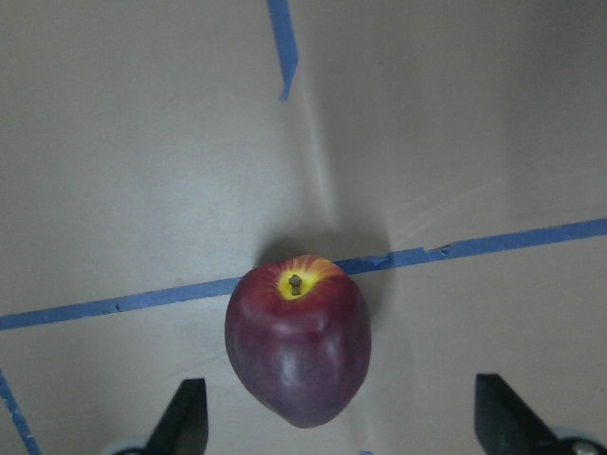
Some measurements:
Operator: Work out how far the spot at pixel column 558, row 251 is from the camera's viewpoint. No need to be exact.
Robot: 245 millimeters.
Operator: Estimate the camera's range to the spot at pixel column 487, row 200. No need to be exact.
Robot: 238 millimeters.
Operator: How far is it from the spot at pixel column 161, row 173 over to the spot at pixel column 362, row 191? No need to be exact.
Robot: 112 millimeters.
Operator: What depth would a depth sensor at the camera report for the spot at pixel column 275, row 26? No need to be exact.
Robot: 218 millimeters.
Operator: Give the depth of the spot at pixel column 161, row 173 relative to the camera. No need to be exact.
Robot: 246 millimeters.
